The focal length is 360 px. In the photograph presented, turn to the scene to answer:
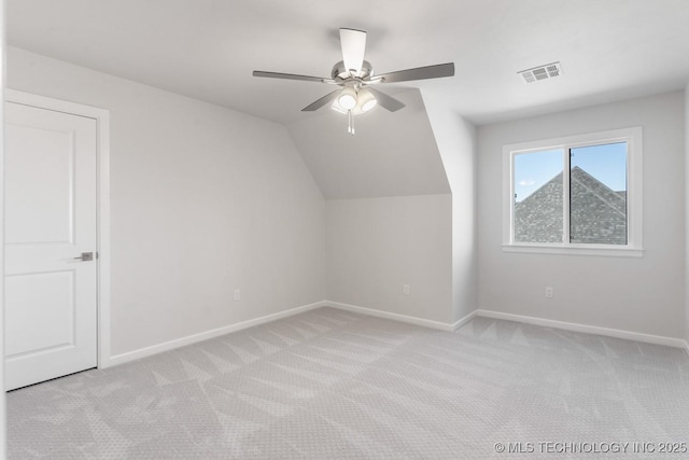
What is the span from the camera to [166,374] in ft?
9.36

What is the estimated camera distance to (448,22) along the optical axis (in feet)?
7.32

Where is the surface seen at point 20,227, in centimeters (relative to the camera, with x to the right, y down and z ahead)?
(-235, -2, 261)

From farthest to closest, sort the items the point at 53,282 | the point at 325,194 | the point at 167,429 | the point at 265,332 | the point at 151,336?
the point at 325,194 → the point at 265,332 → the point at 151,336 → the point at 53,282 → the point at 167,429

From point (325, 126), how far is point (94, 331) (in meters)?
3.01

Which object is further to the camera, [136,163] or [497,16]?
[136,163]

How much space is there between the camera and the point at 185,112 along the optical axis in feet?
11.5

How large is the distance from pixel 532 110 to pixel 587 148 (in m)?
0.74

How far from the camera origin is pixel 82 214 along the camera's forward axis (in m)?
2.90

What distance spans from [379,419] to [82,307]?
98.7 inches

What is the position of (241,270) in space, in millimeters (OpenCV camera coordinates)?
(-1165, 463, 4070)

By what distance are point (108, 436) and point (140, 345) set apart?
129cm

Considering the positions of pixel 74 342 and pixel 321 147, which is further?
pixel 321 147

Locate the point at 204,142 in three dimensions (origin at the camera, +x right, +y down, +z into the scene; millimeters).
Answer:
(-1437, -892, 3676)

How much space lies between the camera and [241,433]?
207 centimetres

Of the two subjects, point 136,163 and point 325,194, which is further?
point 325,194

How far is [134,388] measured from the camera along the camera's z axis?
2.62 metres

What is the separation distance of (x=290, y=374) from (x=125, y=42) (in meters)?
2.70

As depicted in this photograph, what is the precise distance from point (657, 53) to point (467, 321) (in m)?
3.04

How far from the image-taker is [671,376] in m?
2.78

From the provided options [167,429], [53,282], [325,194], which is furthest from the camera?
[325,194]

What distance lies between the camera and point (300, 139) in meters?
4.56

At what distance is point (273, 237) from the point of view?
14.6 feet
